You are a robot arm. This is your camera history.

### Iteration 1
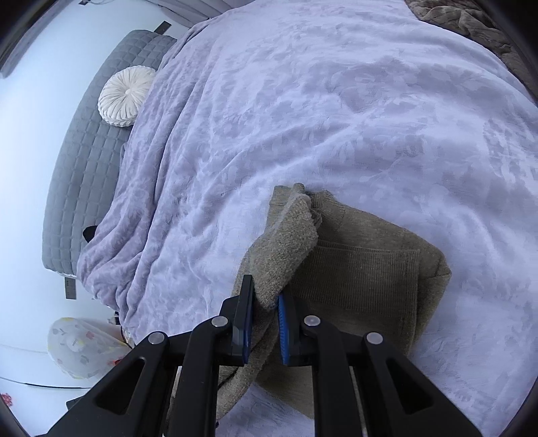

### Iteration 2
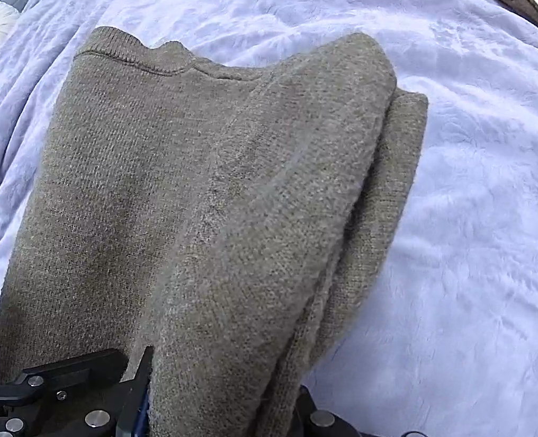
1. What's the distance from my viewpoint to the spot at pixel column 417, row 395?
20.1 centimetres
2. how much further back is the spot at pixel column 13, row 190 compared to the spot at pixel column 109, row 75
24.9 centimetres
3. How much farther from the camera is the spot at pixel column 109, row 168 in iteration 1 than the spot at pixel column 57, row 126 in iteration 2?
64.1 centimetres
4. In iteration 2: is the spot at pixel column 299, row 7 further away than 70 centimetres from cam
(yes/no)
No
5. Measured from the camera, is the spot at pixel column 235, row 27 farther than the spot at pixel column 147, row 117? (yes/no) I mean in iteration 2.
Yes
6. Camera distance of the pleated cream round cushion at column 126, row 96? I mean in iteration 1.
68.3 centimetres
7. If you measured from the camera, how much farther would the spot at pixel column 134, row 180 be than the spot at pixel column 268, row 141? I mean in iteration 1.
34.1 centimetres
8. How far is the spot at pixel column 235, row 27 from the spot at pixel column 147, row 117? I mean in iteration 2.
33.3 centimetres
